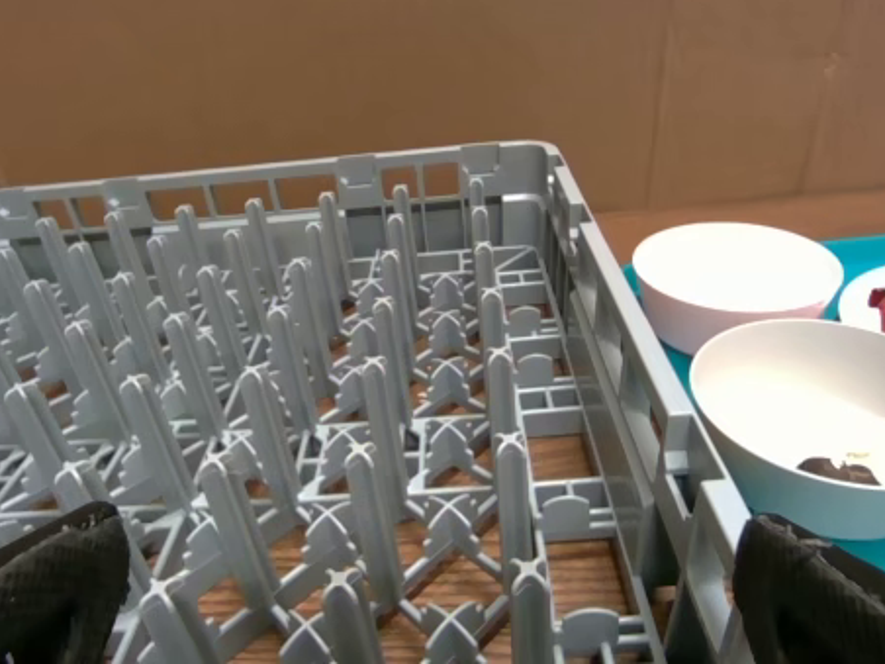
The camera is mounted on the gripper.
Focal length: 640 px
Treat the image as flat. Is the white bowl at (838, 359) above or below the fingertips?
above

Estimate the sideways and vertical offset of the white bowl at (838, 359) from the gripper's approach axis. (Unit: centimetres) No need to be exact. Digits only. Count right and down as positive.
+21, +9

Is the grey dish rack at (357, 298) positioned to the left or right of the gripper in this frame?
left

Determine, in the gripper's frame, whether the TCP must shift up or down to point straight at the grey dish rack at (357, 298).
down

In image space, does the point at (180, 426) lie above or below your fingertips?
above

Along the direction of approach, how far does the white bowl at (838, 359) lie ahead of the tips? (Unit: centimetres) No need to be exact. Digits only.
21

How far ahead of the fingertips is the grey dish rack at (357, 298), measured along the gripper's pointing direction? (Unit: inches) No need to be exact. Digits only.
15

